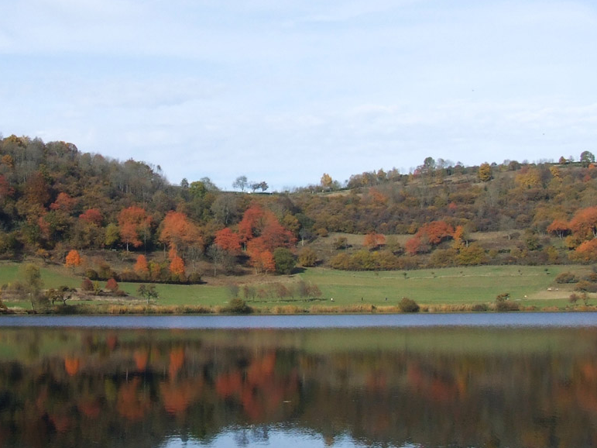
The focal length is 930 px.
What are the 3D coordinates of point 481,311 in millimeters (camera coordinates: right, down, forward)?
(14333, 6765, 78424)

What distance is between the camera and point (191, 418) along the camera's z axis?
23661 mm

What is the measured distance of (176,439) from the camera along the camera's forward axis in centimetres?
2072

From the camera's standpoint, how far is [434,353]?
144 feet

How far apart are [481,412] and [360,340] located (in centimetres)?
2718

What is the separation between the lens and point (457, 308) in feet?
261

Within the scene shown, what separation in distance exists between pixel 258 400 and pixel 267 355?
1526 cm

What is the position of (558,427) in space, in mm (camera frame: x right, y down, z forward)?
(5908, 4622, 23172)

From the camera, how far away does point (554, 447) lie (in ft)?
67.7

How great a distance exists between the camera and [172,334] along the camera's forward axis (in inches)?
2264

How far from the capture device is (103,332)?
191 feet

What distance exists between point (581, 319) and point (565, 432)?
54187 millimetres

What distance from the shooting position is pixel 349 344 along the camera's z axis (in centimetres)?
4948

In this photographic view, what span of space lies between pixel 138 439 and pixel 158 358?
1990 centimetres

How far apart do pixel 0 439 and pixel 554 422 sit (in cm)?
1304

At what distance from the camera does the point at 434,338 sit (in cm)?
5463

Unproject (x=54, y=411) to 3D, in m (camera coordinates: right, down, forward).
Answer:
(-6.23, 4.75, 23.75)

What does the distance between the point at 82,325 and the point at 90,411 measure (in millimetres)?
43330
